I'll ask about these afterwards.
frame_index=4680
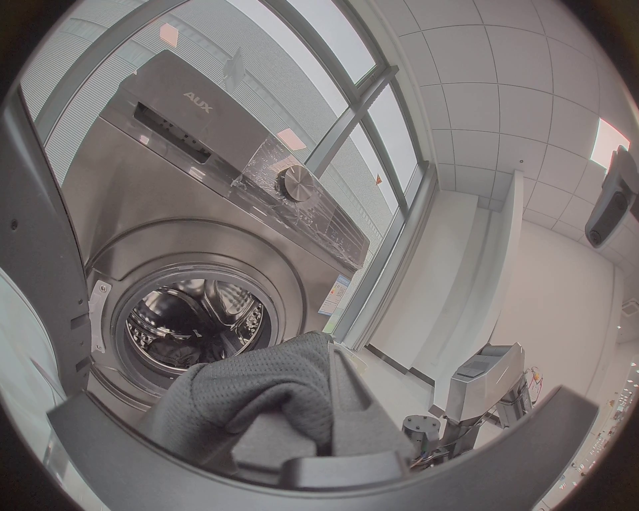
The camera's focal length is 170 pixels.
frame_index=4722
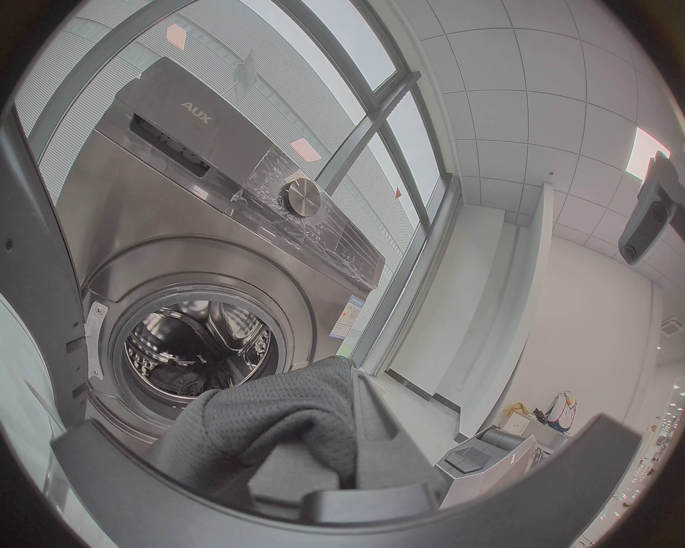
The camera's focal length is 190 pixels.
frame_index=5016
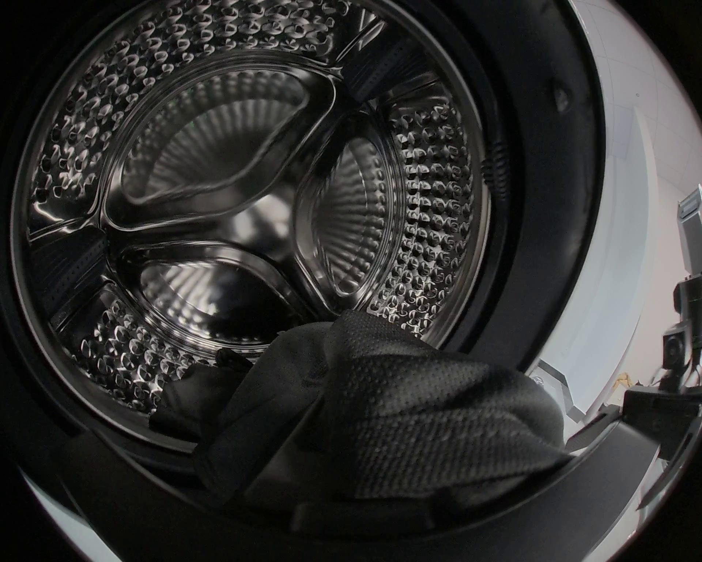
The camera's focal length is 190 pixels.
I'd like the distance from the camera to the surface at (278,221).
0.24 metres

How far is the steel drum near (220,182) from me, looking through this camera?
0.19 metres

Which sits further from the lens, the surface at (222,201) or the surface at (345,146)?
The surface at (345,146)

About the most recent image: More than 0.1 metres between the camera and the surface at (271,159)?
Yes

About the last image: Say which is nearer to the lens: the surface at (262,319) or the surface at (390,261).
The surface at (262,319)

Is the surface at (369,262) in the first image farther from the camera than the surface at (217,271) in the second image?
Yes

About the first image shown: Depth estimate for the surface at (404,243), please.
2.11 metres

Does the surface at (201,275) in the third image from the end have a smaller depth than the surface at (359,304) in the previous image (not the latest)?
Yes

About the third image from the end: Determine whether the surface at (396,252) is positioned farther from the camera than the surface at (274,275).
Yes

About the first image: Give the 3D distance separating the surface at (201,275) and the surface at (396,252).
2.24 metres

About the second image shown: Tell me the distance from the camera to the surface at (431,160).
1.99 metres

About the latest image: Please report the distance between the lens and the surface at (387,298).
0.35 metres

